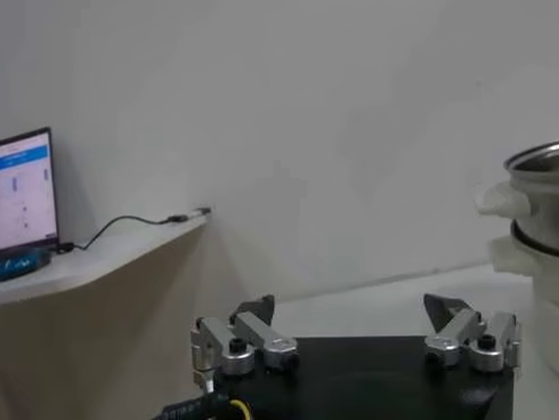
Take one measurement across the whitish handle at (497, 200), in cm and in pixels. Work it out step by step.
Physical size ≈ 5.1 cm
Edges: (475, 200), (528, 200)
Size in pixels = 528 - 475 = 53 px
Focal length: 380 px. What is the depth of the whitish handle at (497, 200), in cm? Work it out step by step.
Depth = focal length × physical size / size in pixels = 380 × 5.1 / 53 = 36.6 cm
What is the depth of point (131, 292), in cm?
81.2
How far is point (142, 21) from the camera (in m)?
0.689
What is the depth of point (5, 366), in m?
0.900
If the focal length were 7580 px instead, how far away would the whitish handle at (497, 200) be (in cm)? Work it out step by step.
Depth = focal length × physical size / size in pixels = 7580 × 5.1 / 53 = 729.4 cm
